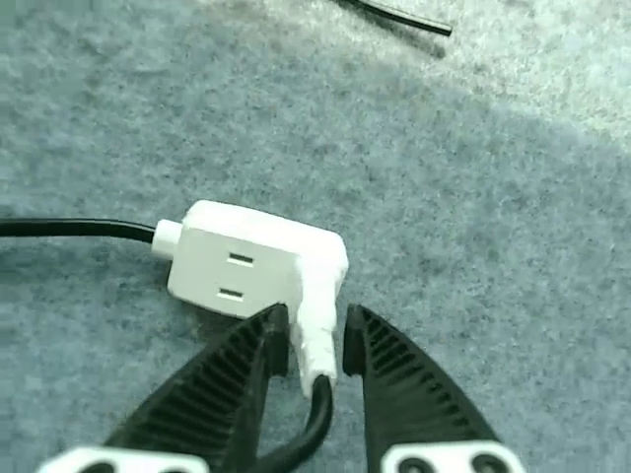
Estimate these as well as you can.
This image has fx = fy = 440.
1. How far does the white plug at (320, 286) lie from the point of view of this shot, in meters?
0.120 m, roughly.
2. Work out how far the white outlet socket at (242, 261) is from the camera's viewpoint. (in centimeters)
The depth is 13.2 cm.
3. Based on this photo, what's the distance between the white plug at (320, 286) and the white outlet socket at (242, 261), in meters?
Approximately 0.027 m.
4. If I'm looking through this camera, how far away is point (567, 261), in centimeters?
About 17.1 cm from the camera.
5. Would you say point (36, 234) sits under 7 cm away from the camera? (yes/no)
No.
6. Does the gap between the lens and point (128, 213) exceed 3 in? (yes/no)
Yes.
